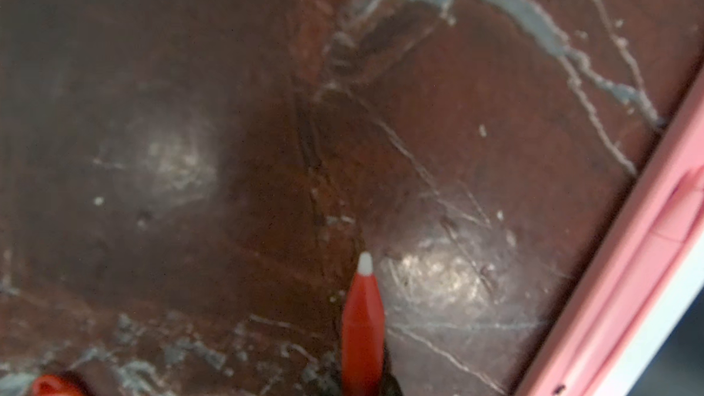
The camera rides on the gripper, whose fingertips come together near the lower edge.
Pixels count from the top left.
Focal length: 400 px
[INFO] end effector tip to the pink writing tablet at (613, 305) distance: 0.06 meters
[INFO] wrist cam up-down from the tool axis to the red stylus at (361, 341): up: 0.02 meters
